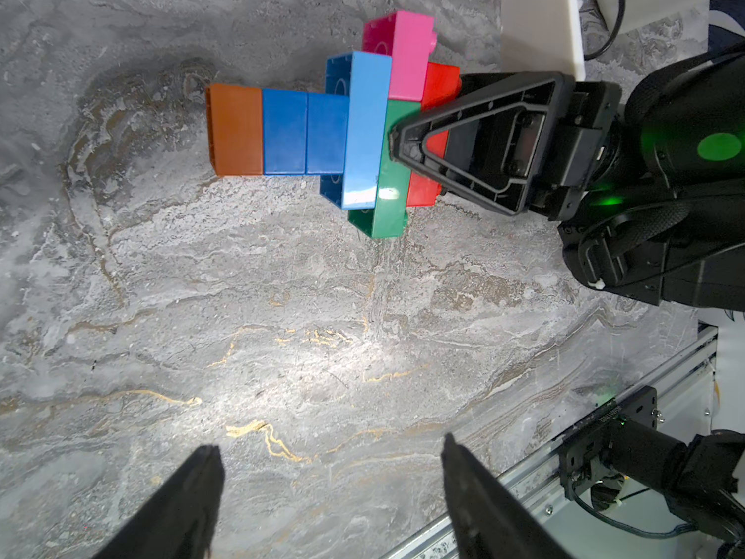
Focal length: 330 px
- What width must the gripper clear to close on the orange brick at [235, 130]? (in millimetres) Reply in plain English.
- The true width of the orange brick at [235, 130] is 22 millimetres.
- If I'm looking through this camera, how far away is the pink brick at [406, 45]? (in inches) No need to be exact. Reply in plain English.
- The pink brick at [406, 45] appears at a camera distance of 6 inches.
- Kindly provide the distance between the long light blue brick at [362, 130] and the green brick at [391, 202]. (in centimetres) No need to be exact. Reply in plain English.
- The direct distance between the long light blue brick at [362, 130] and the green brick at [391, 202] works out to 4 centimetres.
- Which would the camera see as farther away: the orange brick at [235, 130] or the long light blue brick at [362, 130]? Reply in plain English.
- Of the orange brick at [235, 130] and the long light blue brick at [362, 130], the one sitting further away is the long light blue brick.
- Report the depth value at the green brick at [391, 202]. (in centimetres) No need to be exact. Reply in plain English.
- The distance between the lens and the green brick at [391, 202] is 18 centimetres.
